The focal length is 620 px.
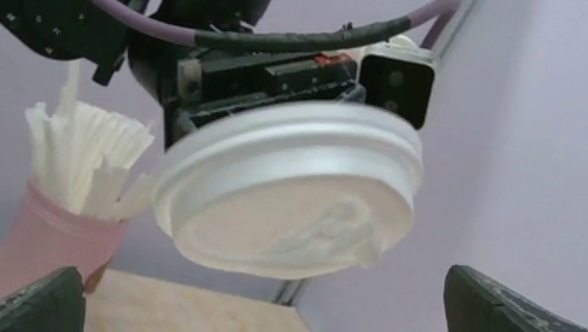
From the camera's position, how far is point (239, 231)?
20.4 cm

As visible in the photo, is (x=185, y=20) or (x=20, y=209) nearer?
(x=185, y=20)

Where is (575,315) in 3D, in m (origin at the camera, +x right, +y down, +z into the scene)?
(0.329, 0.175, 0.712)

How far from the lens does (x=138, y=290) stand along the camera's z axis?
0.82 metres

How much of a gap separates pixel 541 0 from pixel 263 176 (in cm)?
82.1

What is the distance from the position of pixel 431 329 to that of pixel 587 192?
0.905 ft

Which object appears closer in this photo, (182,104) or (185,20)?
(182,104)

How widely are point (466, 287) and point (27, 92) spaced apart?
2.322 feet

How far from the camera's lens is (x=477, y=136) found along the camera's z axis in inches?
35.19

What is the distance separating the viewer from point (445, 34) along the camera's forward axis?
0.99 m

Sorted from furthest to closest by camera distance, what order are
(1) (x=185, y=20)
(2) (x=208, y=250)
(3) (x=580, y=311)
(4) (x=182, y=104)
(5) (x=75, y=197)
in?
(3) (x=580, y=311) > (5) (x=75, y=197) > (1) (x=185, y=20) > (4) (x=182, y=104) > (2) (x=208, y=250)

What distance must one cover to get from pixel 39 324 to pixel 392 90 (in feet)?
0.88

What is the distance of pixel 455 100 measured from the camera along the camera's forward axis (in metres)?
0.95

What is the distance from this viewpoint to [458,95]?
943 millimetres

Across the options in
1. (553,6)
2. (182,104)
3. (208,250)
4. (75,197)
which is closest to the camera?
(208,250)

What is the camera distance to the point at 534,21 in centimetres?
88.2

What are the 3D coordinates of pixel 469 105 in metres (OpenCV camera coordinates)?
(0.260, -0.088, 0.922)

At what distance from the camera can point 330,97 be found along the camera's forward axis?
31.0 cm

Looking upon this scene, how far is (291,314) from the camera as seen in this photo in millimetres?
1001

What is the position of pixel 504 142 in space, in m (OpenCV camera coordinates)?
(0.291, -0.031, 0.858)

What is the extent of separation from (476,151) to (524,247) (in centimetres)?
16.5

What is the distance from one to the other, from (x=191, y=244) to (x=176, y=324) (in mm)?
620

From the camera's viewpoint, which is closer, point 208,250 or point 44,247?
point 208,250
